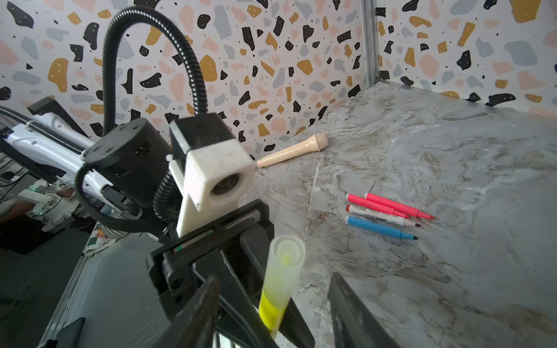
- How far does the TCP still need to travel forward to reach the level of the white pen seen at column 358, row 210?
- 10.6 in
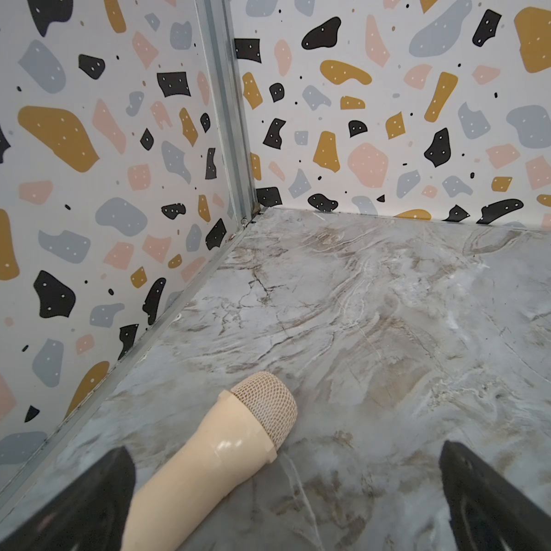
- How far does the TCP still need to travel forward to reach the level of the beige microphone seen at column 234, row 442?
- 2.1 in
